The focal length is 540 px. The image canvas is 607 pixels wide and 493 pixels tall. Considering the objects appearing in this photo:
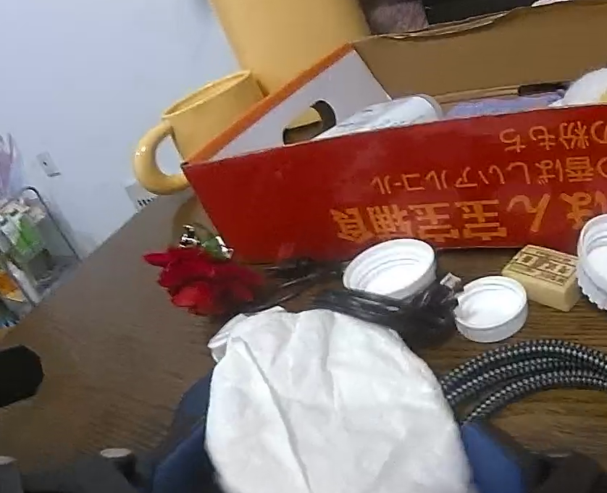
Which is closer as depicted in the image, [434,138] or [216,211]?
[434,138]

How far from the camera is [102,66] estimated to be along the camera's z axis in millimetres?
1128

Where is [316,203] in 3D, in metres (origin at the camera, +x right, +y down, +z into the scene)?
(0.006, -0.021, 0.264)

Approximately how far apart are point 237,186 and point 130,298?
0.14 metres

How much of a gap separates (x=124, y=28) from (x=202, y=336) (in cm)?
94.6

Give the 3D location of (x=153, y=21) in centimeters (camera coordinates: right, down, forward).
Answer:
(-29.3, -44.0, 96.1)

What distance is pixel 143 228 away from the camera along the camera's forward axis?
0.48 m

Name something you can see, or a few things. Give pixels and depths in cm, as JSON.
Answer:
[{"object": "open red cardboard box", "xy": [523, 188], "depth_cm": 20.2}, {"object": "small tan block", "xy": [541, 275], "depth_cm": 19.4}, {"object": "crumpled white paper wad", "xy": [342, 434], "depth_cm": 11.9}]

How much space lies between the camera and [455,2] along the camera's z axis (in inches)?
20.95

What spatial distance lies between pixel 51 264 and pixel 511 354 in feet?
6.17

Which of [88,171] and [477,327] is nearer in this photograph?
[477,327]

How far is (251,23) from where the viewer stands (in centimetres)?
48.9

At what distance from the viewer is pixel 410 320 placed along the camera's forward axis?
200 millimetres

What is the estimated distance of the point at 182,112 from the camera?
0.46 m

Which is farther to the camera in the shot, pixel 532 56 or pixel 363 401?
pixel 532 56

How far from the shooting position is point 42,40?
1200 mm

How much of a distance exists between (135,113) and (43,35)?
0.37 metres

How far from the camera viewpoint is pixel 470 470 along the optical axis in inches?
4.34
